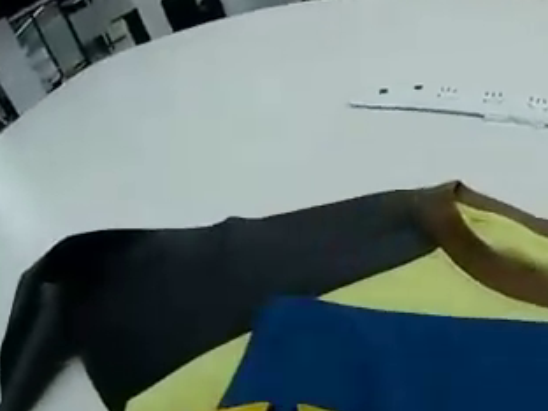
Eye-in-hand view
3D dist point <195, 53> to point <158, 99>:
8.6 inches.
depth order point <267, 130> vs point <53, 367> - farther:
Point <267, 130>.
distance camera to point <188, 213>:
11.2 inches.
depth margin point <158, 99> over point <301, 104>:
7.3 inches.
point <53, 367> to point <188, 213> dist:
6.1 inches.
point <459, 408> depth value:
4.4 inches.
